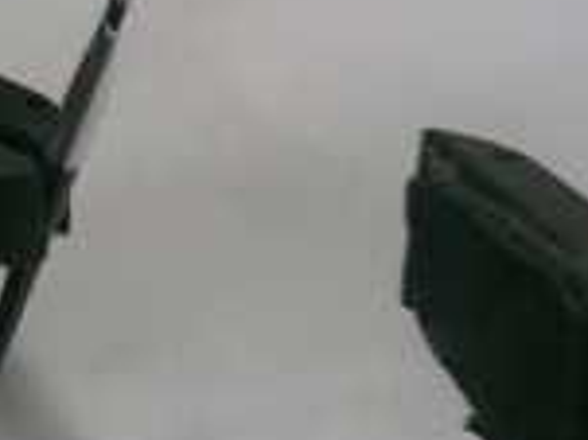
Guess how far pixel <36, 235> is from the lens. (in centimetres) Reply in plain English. The depth is 14.2cm.
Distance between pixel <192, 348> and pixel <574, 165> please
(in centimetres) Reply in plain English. Looks like 12.5cm.
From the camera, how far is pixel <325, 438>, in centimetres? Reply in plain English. It's 23.9cm away.
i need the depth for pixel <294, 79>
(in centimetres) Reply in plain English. Approximately 33.1cm.
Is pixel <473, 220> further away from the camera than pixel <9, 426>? No.
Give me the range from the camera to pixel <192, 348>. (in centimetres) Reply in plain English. It's 26.8cm away.
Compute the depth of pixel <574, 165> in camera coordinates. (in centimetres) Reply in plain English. It's 27.0cm away.
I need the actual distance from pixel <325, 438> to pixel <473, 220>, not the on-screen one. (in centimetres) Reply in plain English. Best guess: 15.7cm.
